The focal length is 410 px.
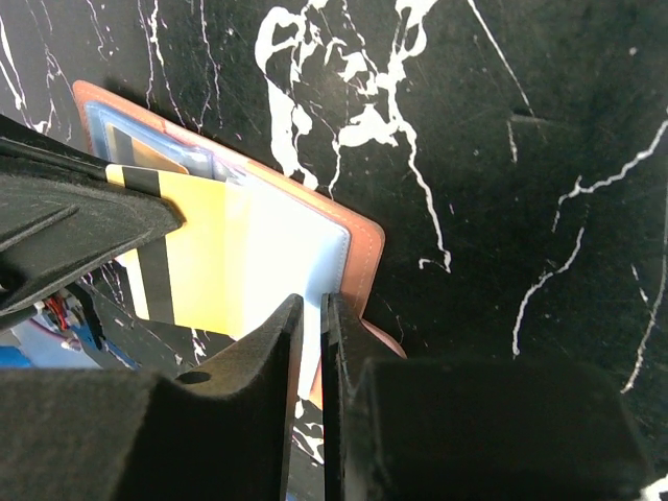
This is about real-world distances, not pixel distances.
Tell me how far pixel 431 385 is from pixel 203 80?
0.14 metres

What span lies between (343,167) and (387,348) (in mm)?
61

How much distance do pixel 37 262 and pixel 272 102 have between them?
0.11 meters

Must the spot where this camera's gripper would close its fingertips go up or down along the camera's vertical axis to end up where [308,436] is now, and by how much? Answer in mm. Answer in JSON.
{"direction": "down", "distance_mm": 82}

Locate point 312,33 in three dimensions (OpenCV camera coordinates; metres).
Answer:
(-0.006, -0.061, 0.113)

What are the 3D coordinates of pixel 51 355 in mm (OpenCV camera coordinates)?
(-387, 138, 556)

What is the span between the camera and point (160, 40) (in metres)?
0.15

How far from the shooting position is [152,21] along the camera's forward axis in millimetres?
146

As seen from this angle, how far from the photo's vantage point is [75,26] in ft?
0.57

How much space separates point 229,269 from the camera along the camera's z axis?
175 mm

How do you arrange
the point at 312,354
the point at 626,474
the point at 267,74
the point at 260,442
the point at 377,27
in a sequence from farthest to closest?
the point at 312,354, the point at 267,74, the point at 377,27, the point at 260,442, the point at 626,474

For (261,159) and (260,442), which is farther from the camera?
(261,159)

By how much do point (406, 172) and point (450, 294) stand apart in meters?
0.04

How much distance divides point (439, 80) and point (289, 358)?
8.3 cm

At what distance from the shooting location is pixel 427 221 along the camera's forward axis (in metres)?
0.12

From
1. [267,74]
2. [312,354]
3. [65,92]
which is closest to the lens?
[267,74]

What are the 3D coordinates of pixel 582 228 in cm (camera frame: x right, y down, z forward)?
(5.8, -0.6, 9.5)

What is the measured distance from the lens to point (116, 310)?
0.32 metres

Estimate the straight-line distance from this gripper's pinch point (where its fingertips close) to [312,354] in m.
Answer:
0.03

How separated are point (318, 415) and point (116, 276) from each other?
6.77 inches

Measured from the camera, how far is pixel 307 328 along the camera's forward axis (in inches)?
6.48

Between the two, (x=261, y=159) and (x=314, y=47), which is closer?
(x=314, y=47)

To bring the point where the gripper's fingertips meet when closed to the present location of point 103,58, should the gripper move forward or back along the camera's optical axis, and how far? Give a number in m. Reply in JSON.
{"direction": "forward", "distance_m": 0.024}

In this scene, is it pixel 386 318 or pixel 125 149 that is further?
pixel 125 149

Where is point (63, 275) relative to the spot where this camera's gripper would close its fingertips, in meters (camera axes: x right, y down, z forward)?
(-0.098, -0.009, 0.009)

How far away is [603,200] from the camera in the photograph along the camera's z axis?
0.296 ft

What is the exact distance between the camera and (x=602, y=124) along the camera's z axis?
0.276ft
